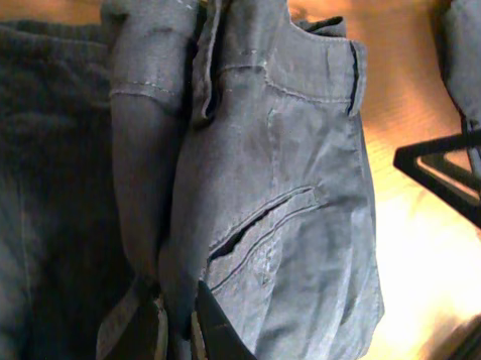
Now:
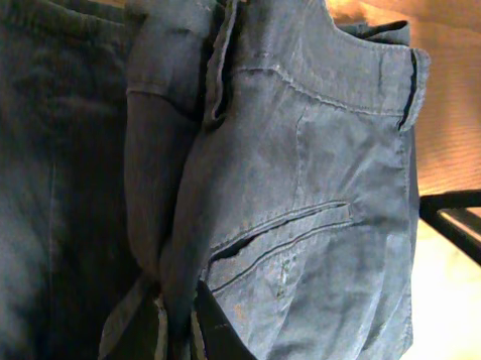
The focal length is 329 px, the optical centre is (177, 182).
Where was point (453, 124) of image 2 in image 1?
[398, 94]
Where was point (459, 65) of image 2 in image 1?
[394, 38]
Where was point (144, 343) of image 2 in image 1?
on the gripper
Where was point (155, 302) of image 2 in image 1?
on the gripper
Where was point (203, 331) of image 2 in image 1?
on the gripper
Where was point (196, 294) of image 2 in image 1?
on the gripper
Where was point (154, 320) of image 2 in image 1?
on the gripper
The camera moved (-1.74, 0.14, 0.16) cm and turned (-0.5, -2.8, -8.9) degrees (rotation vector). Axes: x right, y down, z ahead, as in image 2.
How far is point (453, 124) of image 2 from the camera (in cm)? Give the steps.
Same point in image 1: (398, 94)
Lens distortion: small
Without the rotation = (398, 94) rotated by (0.5, 2.8, 8.9) degrees = (434, 126)
Shift in x = 434 − 453 = -19 px
Pixels from centre = 434 − 177 = 257 px
Depth = (focal length × move right − pixels from centre × move ahead) ÷ shift = (329 × (-1.74) − 257 × 0.16) ÷ (-19) = (-572.46 − 41.12) ÷ (-19) = -613.58 ÷ (-19) = 32.3 cm
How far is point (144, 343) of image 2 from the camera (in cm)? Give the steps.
Same point in image 1: it moves with the camera, so can't triangulate
Estimated depth ≈ 6.0 cm
